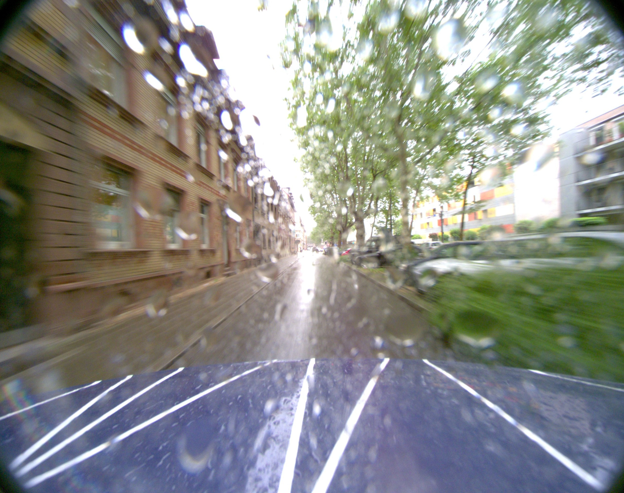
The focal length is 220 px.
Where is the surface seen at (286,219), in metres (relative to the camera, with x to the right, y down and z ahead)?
(-4.66, -5.04, 38.00)

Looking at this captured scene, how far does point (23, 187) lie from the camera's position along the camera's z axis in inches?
138

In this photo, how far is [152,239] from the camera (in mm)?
6153

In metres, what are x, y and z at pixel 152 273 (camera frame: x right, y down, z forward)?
(-4.46, 0.67, 6.09)

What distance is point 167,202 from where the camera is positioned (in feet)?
23.6

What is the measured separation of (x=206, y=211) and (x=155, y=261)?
4.05 m

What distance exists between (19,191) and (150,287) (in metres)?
3.14

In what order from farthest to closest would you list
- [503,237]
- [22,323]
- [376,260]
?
[503,237], [376,260], [22,323]

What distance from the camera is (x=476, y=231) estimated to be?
1277 inches

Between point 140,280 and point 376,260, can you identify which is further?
point 376,260

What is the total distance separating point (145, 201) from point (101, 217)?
114 cm

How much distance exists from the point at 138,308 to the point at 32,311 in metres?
2.07

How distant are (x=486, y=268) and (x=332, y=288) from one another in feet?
16.1

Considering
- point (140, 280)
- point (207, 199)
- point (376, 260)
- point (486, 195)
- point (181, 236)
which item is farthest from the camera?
point (486, 195)

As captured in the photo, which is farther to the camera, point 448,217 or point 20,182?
point 448,217

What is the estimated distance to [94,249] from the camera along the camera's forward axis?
176 inches

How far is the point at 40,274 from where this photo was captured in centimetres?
355

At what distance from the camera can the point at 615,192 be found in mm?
19771

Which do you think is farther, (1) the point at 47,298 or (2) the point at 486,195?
(2) the point at 486,195

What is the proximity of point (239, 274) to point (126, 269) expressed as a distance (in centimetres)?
783

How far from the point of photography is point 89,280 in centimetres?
438

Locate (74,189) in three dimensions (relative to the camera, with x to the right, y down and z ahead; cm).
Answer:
(-442, -110, 405)

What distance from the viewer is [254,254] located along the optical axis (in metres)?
16.7
